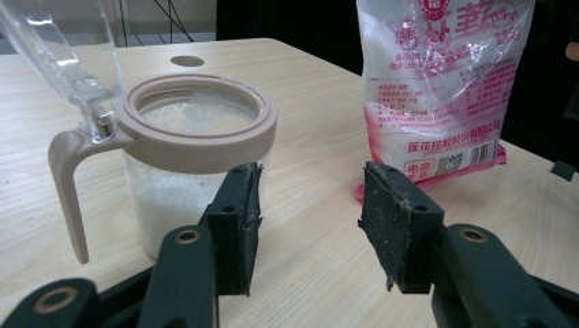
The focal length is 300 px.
From the jar @ column 194, row 157, how far is the bag @ column 437, row 88 (centimetres)? Answer in a sentence. -> The distance of the jar @ column 194, row 157 from the bag @ column 437, row 88 is about 19.7cm.
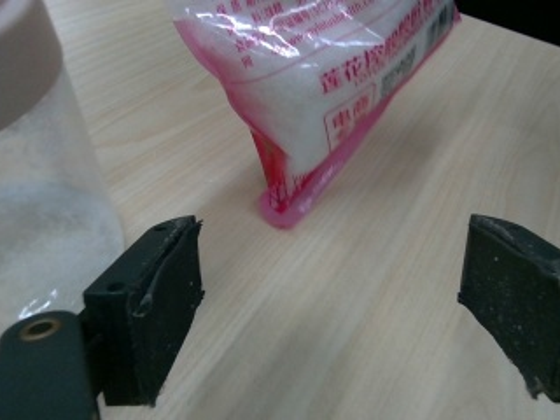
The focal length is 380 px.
From point column 179, row 41, how far is point column 464, row 160 (centimetres)? Answer in a sentence. -> The distance of point column 179, row 41 from point column 464, row 160 is about 20.7cm.
